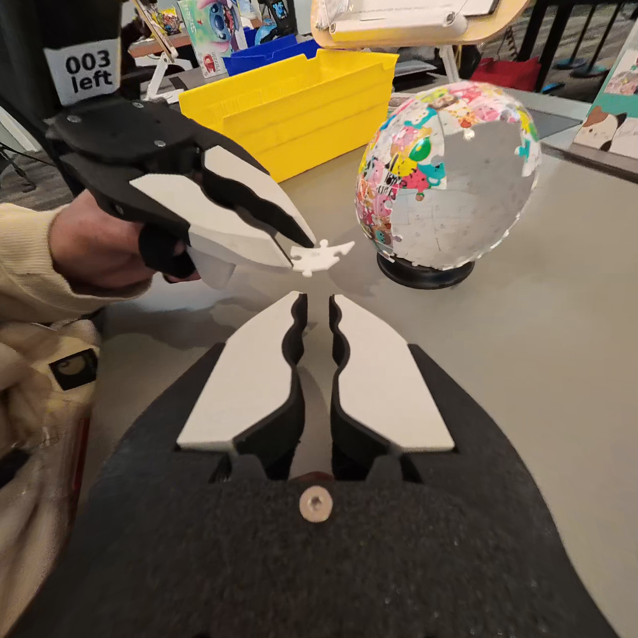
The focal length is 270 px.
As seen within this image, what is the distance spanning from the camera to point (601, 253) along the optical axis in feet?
0.784

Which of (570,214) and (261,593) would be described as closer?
(261,593)

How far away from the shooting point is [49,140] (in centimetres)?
14.0

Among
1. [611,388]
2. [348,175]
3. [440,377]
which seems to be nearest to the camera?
[440,377]

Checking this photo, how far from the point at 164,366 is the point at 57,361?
0.092 m

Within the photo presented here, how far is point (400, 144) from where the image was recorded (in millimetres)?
169

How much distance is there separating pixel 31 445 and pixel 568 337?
15.39 inches

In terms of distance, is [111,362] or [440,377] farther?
[111,362]

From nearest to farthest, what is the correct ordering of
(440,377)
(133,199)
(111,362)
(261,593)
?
1. (261,593)
2. (440,377)
3. (133,199)
4. (111,362)

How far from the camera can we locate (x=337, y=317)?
110 mm

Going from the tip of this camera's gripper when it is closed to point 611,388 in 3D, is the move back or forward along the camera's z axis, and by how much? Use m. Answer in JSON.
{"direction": "forward", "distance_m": 0.027}

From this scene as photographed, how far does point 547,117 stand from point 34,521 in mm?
741

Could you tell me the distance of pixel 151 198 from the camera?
0.137 meters

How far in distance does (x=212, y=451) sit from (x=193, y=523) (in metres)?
0.017

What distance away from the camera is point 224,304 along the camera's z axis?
26.9 centimetres

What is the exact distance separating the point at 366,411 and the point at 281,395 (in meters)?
0.023

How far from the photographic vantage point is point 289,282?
0.276 meters

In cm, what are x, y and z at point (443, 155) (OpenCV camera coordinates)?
(7.3, -9.6, 15.7)

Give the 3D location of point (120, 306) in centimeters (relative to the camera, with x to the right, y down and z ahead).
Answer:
(-21.5, -1.3, 28.9)

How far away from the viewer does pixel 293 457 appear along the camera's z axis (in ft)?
0.566

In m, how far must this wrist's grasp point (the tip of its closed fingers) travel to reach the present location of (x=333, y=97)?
0.372

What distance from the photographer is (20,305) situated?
0.205 meters

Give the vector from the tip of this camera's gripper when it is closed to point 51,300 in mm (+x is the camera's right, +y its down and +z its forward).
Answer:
(-201, -4, 59)

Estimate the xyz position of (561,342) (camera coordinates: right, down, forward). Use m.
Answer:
(0.176, 0.017, 0.194)

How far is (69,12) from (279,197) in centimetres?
11.6

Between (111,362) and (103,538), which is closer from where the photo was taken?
(103,538)

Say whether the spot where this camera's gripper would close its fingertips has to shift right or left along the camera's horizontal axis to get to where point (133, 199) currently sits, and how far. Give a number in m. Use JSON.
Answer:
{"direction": "left", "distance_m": 0.093}
